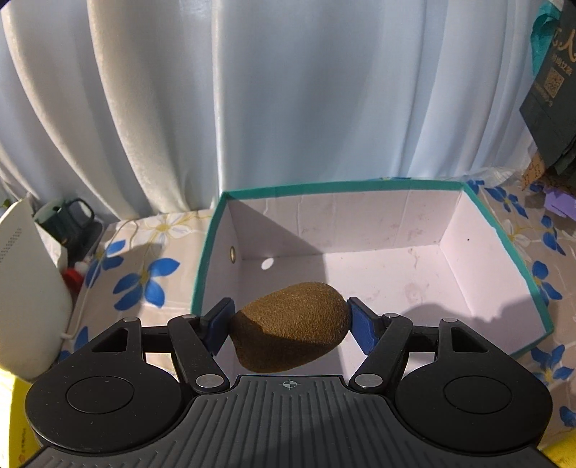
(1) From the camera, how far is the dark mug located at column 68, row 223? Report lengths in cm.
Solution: 35.3 centimetres
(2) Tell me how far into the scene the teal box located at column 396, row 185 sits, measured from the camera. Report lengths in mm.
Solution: 272 millimetres
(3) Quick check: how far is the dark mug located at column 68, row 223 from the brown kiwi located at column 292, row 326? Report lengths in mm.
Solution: 456 millimetres
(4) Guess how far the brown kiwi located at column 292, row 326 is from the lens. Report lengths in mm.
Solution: 115 millimetres
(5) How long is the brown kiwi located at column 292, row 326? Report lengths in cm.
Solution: 5.7 centimetres
